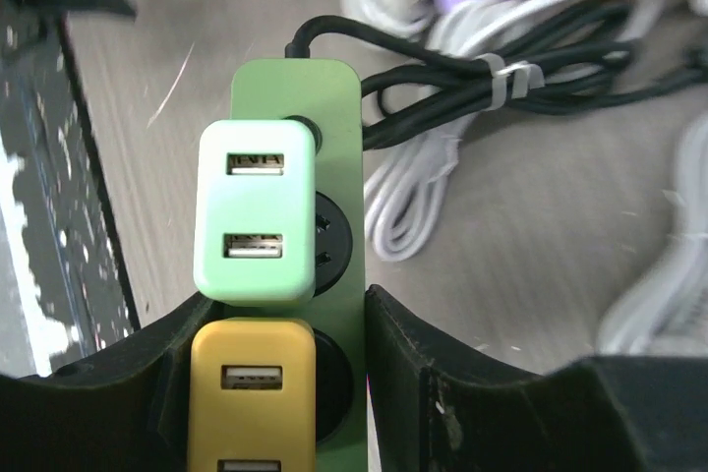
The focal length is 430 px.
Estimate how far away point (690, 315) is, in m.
0.221
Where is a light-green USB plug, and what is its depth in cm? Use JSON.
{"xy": [256, 172], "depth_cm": 10.0}
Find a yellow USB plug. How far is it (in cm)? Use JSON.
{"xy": [253, 353], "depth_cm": 8.9}
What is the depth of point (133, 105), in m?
0.393
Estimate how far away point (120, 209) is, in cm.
39.4
